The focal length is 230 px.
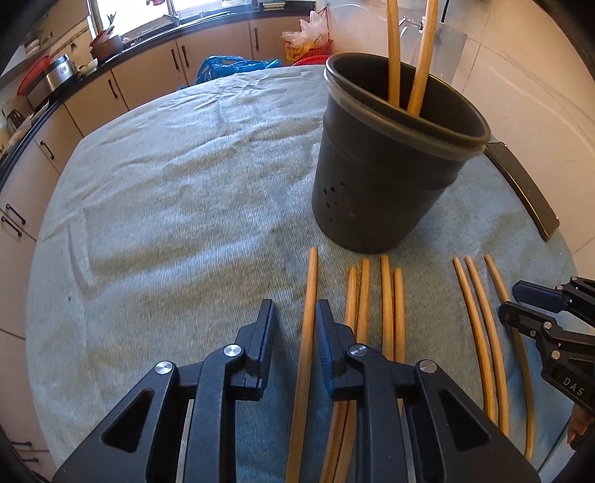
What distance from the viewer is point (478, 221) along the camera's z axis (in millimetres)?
160

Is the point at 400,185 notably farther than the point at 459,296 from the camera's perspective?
No

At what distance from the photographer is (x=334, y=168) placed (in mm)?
104

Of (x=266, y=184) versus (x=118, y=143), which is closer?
(x=266, y=184)

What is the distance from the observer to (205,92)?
260 millimetres

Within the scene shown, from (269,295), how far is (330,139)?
9.1 cm

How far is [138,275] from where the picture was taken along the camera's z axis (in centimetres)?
13.4

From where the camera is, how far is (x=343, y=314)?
0.127 meters

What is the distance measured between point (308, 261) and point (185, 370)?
0.096 metres

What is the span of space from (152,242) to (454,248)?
0.756 feet

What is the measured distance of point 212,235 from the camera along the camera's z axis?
0.492 feet

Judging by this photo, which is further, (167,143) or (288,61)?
(288,61)

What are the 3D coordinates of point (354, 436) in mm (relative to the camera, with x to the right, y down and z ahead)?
(32, 104, 91)

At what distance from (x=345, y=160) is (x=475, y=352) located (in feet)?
0.505

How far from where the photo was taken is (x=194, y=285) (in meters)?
0.133

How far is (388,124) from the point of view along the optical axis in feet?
0.208

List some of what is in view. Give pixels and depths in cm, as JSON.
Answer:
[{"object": "towel", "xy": [178, 177], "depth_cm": 17.6}, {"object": "dark holder", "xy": [383, 185], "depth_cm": 9.1}]

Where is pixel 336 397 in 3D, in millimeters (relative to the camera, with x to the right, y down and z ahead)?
(14, 50, 64)
